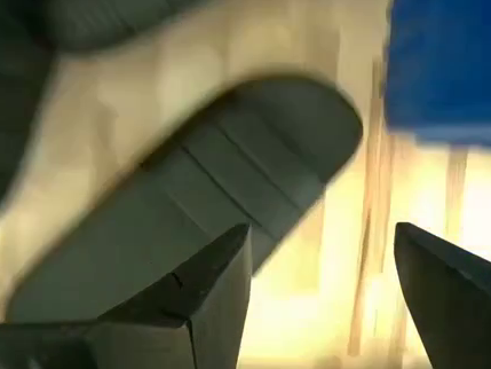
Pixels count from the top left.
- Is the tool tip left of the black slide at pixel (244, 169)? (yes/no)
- No
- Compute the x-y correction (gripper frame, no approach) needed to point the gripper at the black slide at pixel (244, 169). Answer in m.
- Left 0.043 m, down 0.024 m
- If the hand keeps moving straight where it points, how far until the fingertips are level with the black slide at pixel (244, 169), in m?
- About 0.123 m
